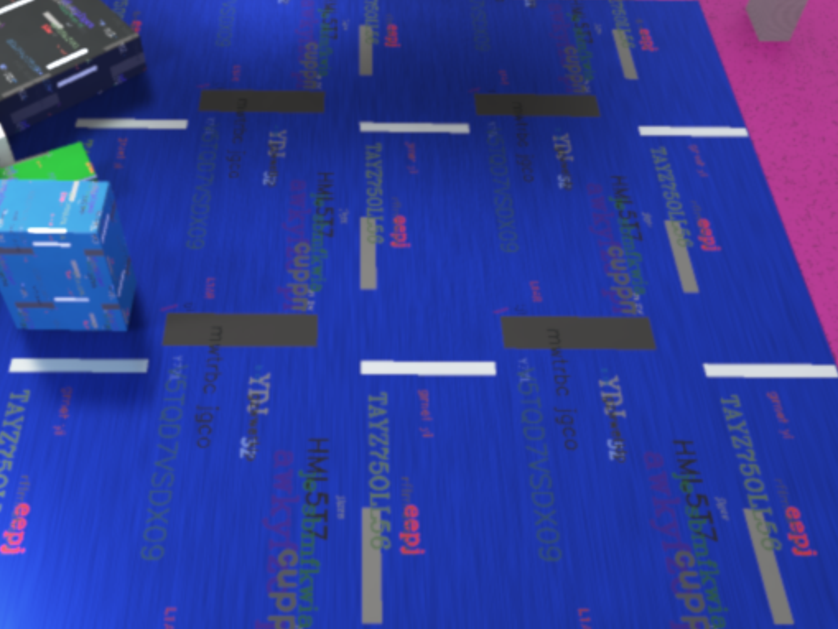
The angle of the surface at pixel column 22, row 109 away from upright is 0°.
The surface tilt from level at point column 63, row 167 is 0°.
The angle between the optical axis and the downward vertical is 36°.
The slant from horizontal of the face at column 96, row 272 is 90°.
